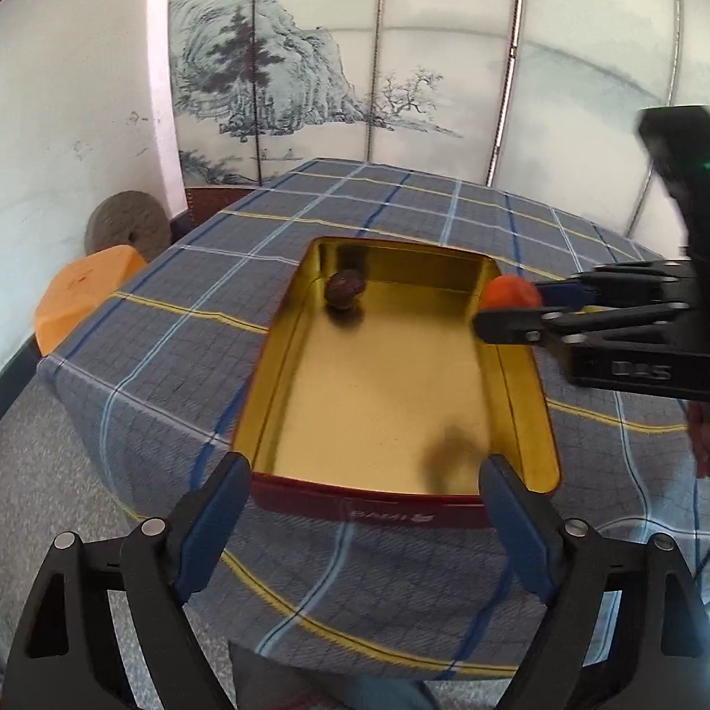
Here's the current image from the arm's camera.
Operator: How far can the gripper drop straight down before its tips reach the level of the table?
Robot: Around 79 millimeters.
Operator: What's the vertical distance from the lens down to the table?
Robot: Around 199 millimeters.
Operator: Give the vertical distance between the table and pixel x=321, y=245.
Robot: Around 44 millimeters.
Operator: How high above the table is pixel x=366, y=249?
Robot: Around 40 millimeters.
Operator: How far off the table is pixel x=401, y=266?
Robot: Around 24 millimeters.
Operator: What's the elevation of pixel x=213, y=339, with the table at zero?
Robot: Around 0 millimeters.
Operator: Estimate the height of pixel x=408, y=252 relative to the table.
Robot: Around 41 millimeters.
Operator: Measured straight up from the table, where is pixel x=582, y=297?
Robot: Around 110 millimeters.
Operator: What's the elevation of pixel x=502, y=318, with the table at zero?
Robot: Around 99 millimeters.
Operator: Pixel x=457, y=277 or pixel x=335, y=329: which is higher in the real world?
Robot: Pixel x=457, y=277.
